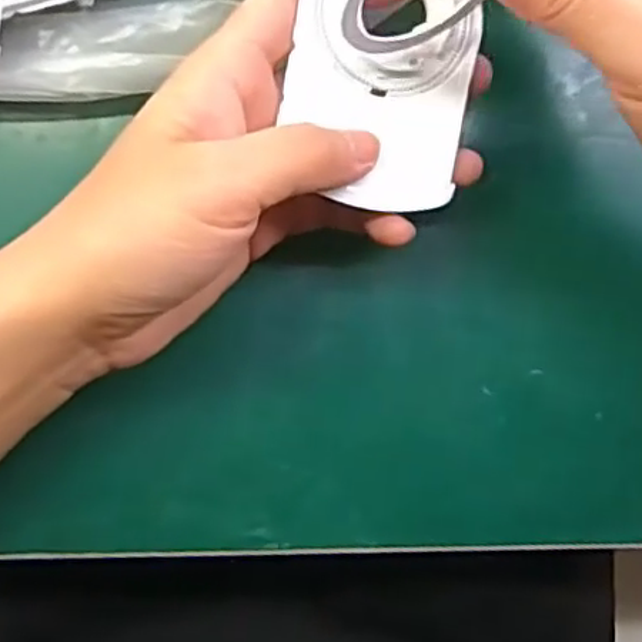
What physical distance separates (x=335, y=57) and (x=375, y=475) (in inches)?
5.71

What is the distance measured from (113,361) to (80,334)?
22 millimetres

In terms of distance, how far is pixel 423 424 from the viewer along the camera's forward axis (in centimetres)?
30.8

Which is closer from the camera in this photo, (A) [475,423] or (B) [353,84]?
(B) [353,84]

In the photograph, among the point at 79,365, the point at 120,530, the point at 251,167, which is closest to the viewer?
the point at 251,167

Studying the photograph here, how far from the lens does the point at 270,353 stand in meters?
0.299

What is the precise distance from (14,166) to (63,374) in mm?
91

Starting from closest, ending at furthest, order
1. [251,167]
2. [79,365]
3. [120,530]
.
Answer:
[251,167]
[79,365]
[120,530]

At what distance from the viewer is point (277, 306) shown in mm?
301

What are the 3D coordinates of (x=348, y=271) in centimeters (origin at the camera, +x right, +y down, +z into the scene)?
(1.0, -1.8, 30.8)

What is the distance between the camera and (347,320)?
12.08 inches

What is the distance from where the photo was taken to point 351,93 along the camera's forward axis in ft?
0.840

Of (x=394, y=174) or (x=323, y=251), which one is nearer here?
(x=394, y=174)

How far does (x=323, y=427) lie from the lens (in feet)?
0.993

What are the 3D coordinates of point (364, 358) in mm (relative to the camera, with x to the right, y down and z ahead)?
(16, 13, 306)

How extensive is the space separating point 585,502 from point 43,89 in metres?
0.240

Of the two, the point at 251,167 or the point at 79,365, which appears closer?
the point at 251,167

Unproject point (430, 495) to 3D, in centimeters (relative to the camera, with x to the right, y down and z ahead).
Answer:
(3.9, 6.2, 30.9)

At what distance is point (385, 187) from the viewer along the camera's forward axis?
0.258 m

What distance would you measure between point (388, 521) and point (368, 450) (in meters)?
0.026

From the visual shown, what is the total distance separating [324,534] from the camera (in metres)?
0.303

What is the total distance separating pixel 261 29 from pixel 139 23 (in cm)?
5.6

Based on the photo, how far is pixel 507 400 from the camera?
0.311 meters
